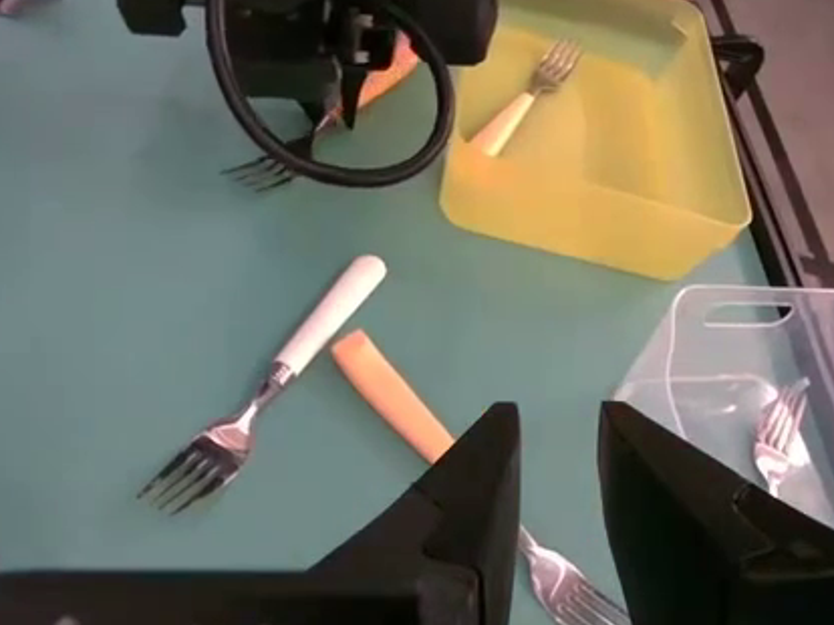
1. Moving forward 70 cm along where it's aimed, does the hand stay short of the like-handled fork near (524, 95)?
No
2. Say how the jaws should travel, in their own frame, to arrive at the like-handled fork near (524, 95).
Left by 0.1 cm / up by 4.3 cm / forward by 40.6 cm
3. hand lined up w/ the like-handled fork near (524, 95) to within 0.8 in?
No
